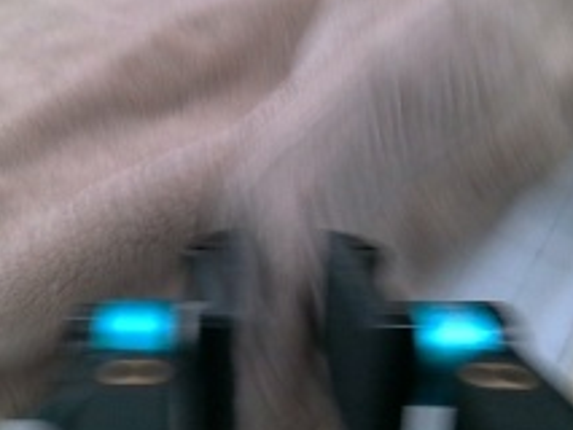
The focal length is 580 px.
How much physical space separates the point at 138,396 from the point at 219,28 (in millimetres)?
318

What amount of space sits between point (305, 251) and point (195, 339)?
41 millimetres

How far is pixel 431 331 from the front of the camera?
0.261ft

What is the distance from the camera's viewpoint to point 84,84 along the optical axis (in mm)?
327

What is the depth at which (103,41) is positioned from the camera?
13.89 inches

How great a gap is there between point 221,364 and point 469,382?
0.104 ft

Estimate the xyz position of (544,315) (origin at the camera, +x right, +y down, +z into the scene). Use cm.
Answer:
(10.1, 4.0, 24.0)

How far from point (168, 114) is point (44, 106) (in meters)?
0.071

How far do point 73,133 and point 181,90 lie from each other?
0.212 feet

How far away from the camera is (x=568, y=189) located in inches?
11.07

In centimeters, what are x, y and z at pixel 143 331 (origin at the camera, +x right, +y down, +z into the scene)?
(-1.9, 1.6, 7.7)

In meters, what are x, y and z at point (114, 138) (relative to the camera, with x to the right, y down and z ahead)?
(-0.092, -0.041, 0.304)

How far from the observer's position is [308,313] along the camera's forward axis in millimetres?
109

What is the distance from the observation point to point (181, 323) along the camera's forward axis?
79 millimetres

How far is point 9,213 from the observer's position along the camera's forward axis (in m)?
0.271

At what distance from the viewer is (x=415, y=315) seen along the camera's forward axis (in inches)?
3.24

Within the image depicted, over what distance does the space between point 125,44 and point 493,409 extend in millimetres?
328

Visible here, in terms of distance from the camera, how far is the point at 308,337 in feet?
0.358
